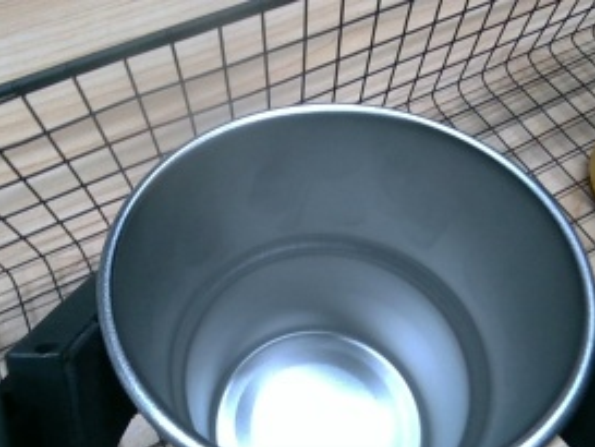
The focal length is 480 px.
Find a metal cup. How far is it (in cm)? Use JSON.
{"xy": [426, 310], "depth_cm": 10.8}
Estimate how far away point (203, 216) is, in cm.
9.0
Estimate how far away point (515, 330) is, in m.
0.084
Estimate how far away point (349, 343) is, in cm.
13.4
